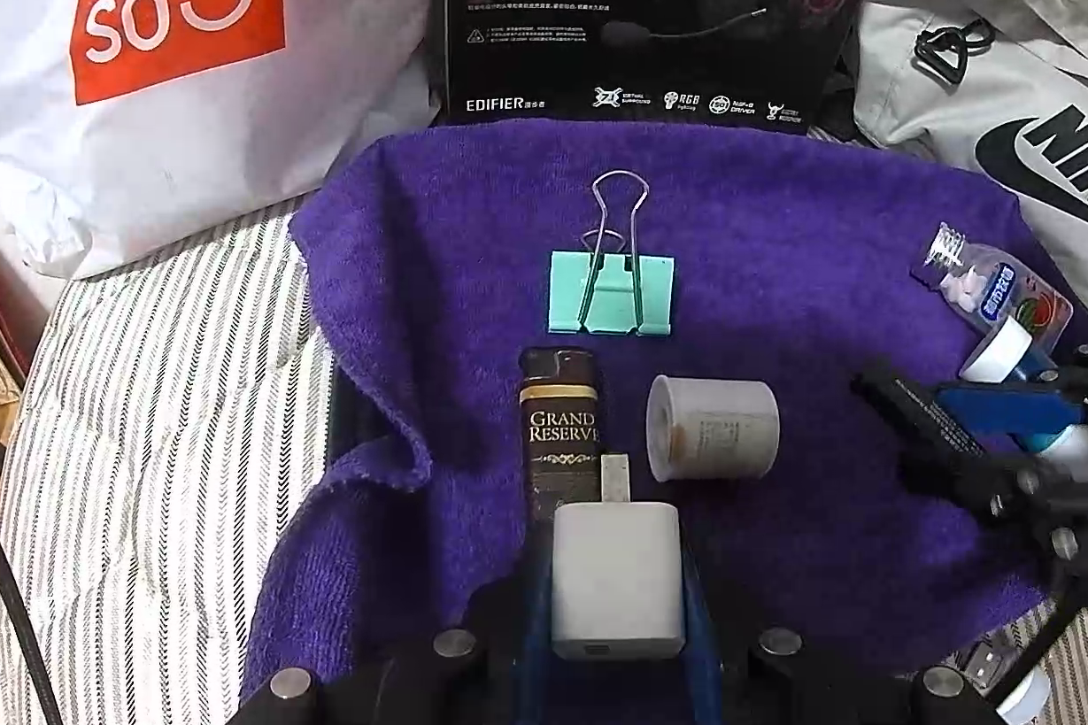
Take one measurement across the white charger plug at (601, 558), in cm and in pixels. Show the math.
True size ~ 2.5 cm
Edge pixels: (551, 560), (681, 556)
Size in pixels = sqrt((681 - 551)**2 + (560 - 556)**2) = 130 px
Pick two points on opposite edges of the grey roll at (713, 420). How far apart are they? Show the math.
True size ~ 2.7 cm
Edge pixels: (713, 379), (713, 479)
Size in pixels = 479 - 379 = 100 px
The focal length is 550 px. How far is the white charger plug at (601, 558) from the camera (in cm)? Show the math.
Distance = focal length * true size / size in pixels = 550 * 2.5 / 130 = 10.6 cm
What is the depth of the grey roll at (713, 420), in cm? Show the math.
Distance = focal length * true size / size in pixels = 550 * 2.7 / 100 = 14.8 cm
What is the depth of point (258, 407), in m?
0.158
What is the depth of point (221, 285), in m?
0.180
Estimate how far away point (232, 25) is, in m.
0.109
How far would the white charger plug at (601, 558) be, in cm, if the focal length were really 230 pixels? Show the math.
Distance = focal length * true size / size in pixels = 230 * 2.5 / 130 = 4.4 cm
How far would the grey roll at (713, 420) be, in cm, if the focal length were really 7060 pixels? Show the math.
Distance = focal length * true size / size in pixels = 7060 * 2.7 / 100 = 190.6 cm
